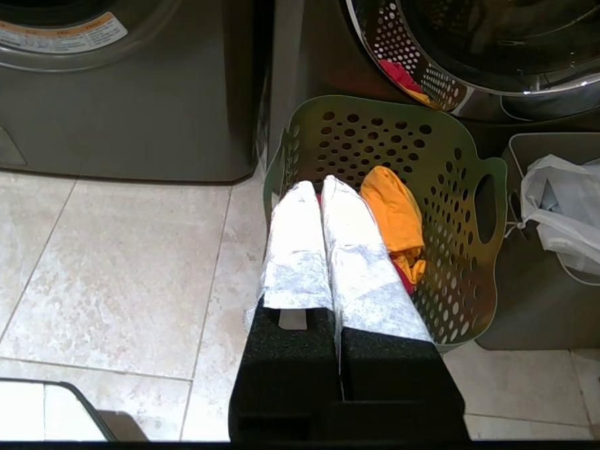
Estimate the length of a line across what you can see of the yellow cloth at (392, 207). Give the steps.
True size ≈ 19.4 cm
Endpoints: (374, 168), (423, 271)
Apparent size = √((423 − 374)² + (271 − 168)²) = 114 px
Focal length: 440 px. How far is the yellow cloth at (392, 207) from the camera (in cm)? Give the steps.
Distance from the camera = focal length × true size / apparent size = 440 × 19.4 / 114 = 74.9 cm
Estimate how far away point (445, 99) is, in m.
0.649
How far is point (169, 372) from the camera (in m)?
0.730
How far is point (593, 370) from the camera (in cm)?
76.7
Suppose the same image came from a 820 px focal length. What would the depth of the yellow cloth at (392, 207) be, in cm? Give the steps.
Distance from the camera = focal length × true size / apparent size = 820 × 19.4 / 114 = 139.5 cm
